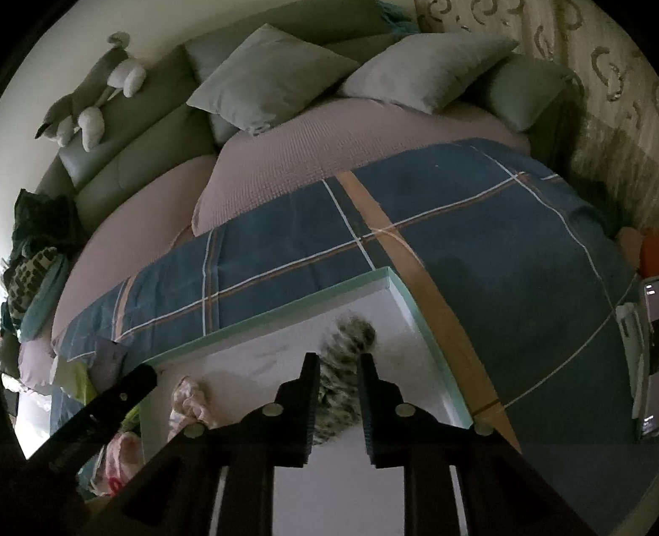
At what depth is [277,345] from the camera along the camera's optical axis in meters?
0.23

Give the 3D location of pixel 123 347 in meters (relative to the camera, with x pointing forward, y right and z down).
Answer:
(0.286, -0.313, 0.110)

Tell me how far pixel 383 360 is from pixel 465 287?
10.3cm

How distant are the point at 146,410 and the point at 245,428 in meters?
0.24

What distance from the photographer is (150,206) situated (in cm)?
60.0

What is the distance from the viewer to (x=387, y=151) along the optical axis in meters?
0.42

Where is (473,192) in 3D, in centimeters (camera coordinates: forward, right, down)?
(28.6, 18.3, -10.1)

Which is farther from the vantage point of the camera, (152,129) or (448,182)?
(152,129)

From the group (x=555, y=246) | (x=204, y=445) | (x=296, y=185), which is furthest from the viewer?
(x=296, y=185)

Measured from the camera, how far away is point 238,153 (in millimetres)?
595

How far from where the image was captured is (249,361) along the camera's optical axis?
230mm

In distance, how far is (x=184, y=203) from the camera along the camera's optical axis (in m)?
0.57

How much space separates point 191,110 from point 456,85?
854mm

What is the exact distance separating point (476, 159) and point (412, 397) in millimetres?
340

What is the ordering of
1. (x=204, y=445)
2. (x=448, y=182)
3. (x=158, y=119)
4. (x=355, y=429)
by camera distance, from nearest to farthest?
(x=204, y=445) → (x=355, y=429) → (x=448, y=182) → (x=158, y=119)

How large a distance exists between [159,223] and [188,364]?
17.02 inches

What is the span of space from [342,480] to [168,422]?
19.6 centimetres

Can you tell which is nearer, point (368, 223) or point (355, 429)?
point (355, 429)

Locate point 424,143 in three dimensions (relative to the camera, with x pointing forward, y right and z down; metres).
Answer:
(0.410, 0.169, -0.230)

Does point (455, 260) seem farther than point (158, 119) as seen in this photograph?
No

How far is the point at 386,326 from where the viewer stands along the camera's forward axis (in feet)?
0.72

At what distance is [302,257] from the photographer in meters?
0.30

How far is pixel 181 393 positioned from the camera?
201 millimetres
